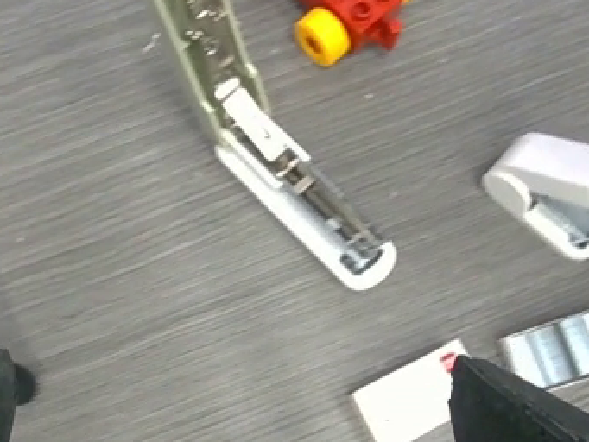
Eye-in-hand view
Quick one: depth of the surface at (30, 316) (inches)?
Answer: 13.6
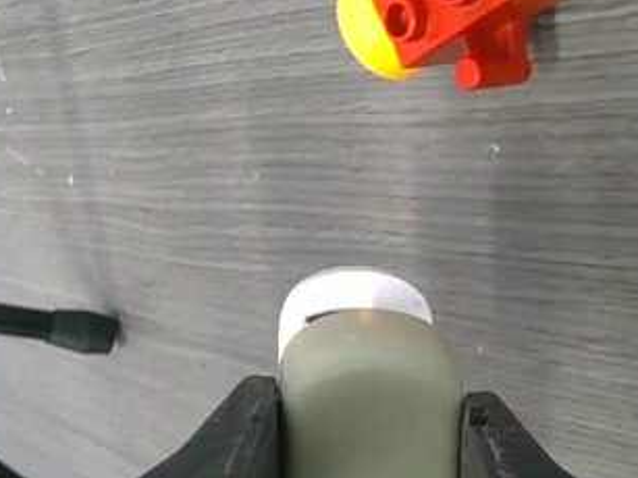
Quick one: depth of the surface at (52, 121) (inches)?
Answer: 15.2
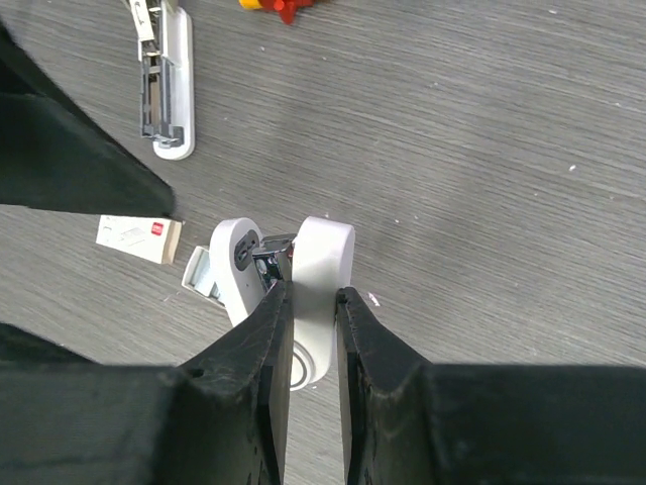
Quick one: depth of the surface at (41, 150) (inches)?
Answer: 6.4
